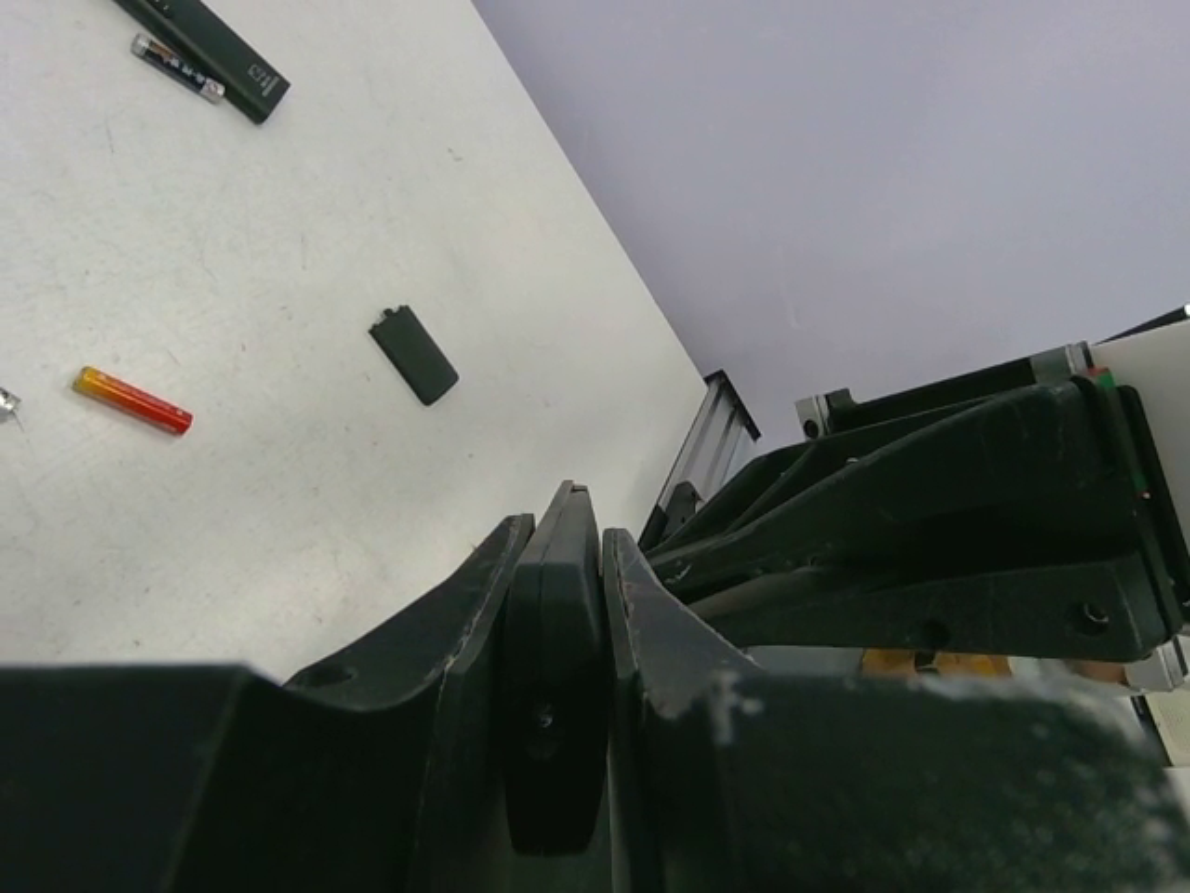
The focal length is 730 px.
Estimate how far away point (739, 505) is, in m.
0.223
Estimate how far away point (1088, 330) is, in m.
0.667
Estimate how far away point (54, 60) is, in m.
0.324
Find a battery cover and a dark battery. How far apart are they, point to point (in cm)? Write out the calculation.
Battery cover: pixel (413, 352), depth ≈ 43.6 cm
Dark battery: pixel (179, 66), depth ≈ 36.8 cm
Difference in the image plane ≈ 17.2 cm
Depth difference = 43.6 - 36.8 = 6.8 cm
Distance = √(difference in the image plane² + depth difference²) = √(17.2² + 6.8²) = 18.5 cm
